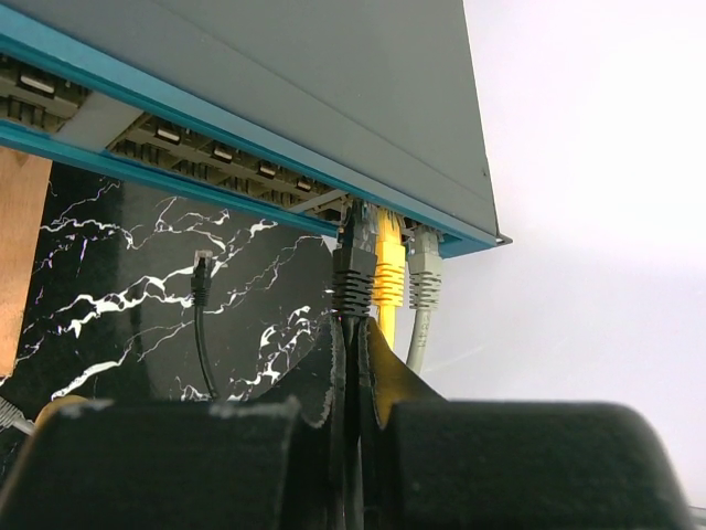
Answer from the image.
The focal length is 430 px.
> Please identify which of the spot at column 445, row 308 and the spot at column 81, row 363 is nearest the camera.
Should be the spot at column 81, row 363.
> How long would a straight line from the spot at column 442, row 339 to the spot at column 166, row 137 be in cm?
They're about 44.8cm apart.
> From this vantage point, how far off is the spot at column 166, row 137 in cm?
I'd estimate 9.4cm.
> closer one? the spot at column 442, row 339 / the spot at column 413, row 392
the spot at column 413, row 392
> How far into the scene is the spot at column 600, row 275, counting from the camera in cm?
Estimated at 36.3cm.
